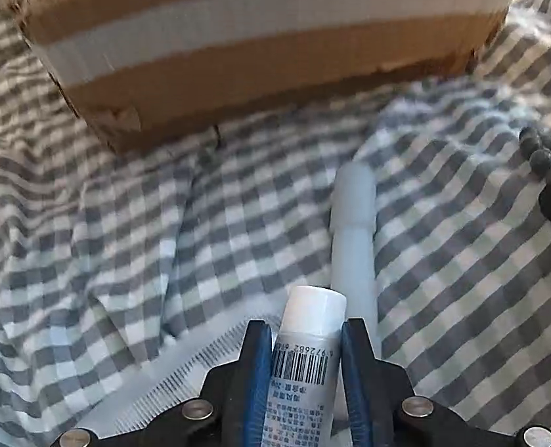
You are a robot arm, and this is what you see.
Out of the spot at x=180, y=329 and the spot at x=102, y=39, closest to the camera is the spot at x=102, y=39.
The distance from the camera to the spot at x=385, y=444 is sixty-eight millimetres.
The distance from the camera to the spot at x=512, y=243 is one hundred sixty-nine millimetres.
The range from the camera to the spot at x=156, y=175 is two hundred twenty-seven millimetres.
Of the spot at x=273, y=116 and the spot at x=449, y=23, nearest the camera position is the spot at x=449, y=23.
